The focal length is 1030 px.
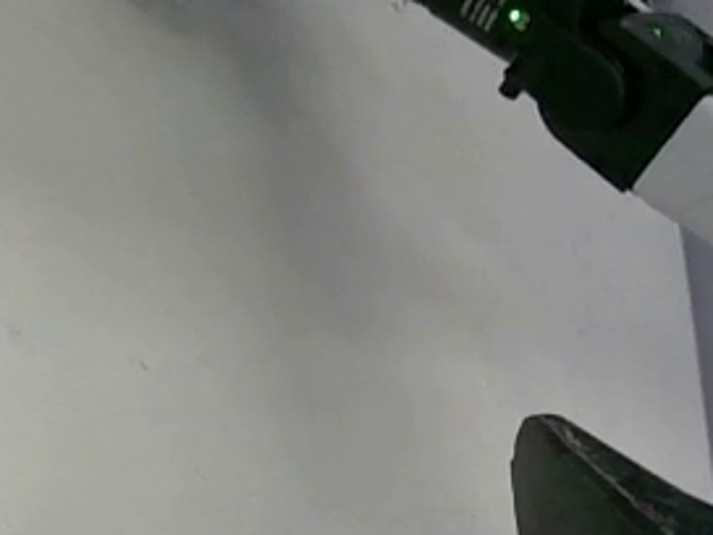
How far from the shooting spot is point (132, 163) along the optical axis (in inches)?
19.11

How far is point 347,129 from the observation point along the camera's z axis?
617 mm

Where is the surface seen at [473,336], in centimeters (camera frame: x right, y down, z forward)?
(7.3, 4.4, 66.0)

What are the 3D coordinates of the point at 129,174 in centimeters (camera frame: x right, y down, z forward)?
(-10.8, -4.4, 48.3)

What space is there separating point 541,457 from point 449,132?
0.575 meters

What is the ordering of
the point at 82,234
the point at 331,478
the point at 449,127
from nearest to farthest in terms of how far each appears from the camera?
the point at 82,234 → the point at 331,478 → the point at 449,127

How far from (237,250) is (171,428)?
10.4 centimetres

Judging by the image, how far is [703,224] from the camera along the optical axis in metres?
0.449

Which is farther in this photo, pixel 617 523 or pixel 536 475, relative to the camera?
pixel 536 475

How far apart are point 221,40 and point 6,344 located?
0.221m

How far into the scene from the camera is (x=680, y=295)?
907 mm

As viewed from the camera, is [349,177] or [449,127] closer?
[349,177]

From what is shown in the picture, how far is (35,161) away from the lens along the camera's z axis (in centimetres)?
44.5

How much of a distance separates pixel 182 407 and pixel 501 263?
11.97 inches

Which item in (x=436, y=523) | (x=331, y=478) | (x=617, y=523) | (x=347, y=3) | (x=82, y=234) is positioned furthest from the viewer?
(x=347, y=3)

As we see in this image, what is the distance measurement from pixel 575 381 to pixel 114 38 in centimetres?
41.2

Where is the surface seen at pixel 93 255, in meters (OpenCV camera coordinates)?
(-0.119, -0.005, 0.455)

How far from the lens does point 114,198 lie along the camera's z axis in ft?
1.548

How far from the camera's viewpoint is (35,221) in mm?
436

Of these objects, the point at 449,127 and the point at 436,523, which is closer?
the point at 436,523

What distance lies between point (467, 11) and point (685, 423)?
49.2 cm

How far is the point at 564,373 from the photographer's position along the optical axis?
2.403ft

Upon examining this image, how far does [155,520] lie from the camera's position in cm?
44.5
